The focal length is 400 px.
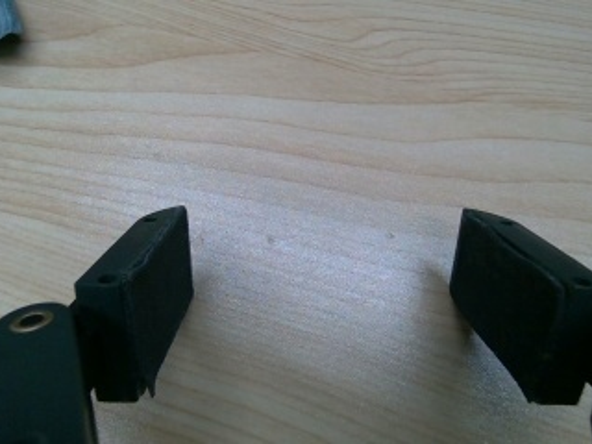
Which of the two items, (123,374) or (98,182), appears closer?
(123,374)

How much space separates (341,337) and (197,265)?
42mm

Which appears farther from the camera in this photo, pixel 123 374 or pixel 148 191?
pixel 148 191

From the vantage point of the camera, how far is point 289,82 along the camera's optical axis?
0.457ft

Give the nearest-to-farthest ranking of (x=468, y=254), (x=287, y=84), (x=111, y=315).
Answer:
1. (x=111, y=315)
2. (x=468, y=254)
3. (x=287, y=84)

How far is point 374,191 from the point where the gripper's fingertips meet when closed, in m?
0.025

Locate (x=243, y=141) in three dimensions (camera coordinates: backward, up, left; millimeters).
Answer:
(-127, 25, 17)

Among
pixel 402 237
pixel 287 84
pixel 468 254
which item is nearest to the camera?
pixel 468 254

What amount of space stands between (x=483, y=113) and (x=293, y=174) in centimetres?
6.8

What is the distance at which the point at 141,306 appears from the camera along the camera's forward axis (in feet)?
0.210

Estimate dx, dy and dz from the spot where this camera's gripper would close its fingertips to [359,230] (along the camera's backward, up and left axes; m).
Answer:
(0.000, 0.006, -0.011)

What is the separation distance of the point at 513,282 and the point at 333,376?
4.5 centimetres

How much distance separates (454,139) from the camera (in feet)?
0.421

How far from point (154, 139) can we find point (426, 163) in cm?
8.5

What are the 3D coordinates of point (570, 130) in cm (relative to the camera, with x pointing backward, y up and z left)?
(-13.1, 3.0, -8.9)

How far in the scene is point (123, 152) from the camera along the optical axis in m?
0.124

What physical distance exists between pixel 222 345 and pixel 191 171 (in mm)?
53

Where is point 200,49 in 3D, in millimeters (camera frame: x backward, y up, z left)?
(-147, 64, 35)

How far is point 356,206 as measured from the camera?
116 millimetres

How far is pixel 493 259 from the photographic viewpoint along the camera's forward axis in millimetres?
77

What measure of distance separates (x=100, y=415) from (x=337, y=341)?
0.057 metres

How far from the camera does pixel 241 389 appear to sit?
0.304ft

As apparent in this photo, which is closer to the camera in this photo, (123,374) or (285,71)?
(123,374)

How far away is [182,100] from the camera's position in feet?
0.441

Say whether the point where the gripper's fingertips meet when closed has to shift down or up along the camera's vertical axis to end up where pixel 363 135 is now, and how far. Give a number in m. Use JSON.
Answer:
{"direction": "up", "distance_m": 0.036}

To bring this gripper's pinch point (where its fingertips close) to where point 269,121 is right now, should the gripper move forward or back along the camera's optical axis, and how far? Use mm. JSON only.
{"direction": "forward", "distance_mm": 18}

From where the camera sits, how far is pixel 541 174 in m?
0.122
